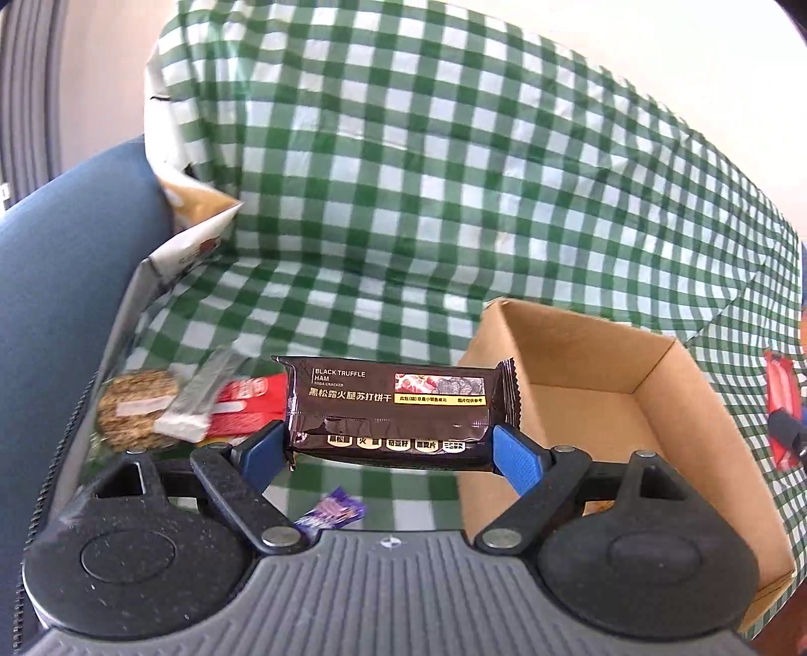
Question: How broad is the dark brown cracker packet at (357, 411)? A rough figure will do.
Answer: 4 centimeters

Question: I'm curious how long the dark brown cracker packet at (357, 411) is. A rough figure will do.
Answer: 9 centimeters

Question: Tell me which of the dark brown cracker packet at (357, 411) and the green checked cloth at (421, 162) is more distant from the lens.
Answer: the green checked cloth

